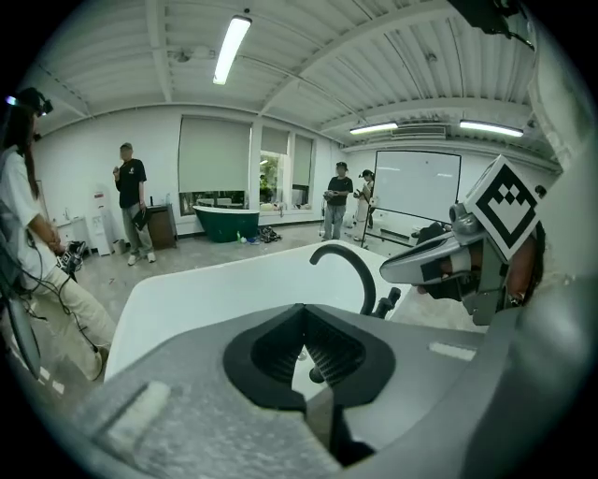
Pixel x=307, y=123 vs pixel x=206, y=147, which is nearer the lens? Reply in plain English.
Pixel x=206, y=147 is in front.
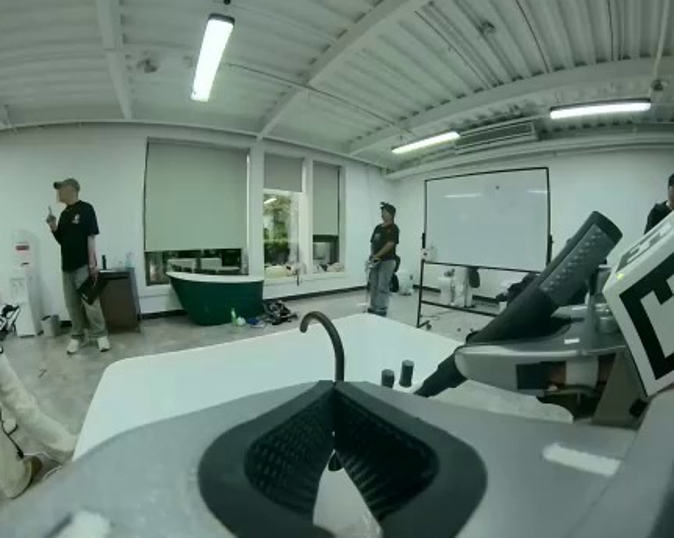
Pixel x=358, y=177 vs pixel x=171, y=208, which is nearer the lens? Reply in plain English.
Pixel x=171, y=208 is in front.
